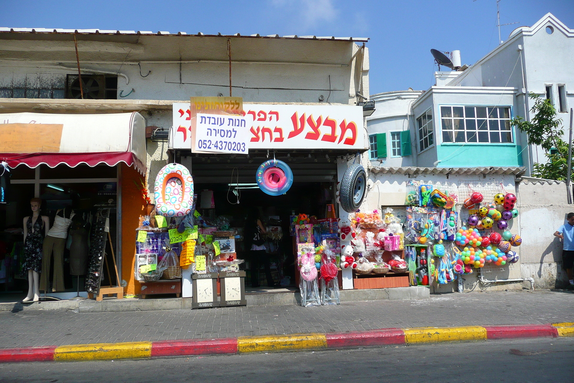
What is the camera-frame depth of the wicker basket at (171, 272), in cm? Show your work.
Opposite edges: (162, 273), (181, 271)
True size across the view ≈ 39.0 cm
Size in pixels = √((181 - 162)² + (273 - 271)²) = 19 px
Focal length ≈ 390 px
Distance from the camera = focal length · true size / size in pixels = 390 · 39.0 / 19 = 800.5 cm
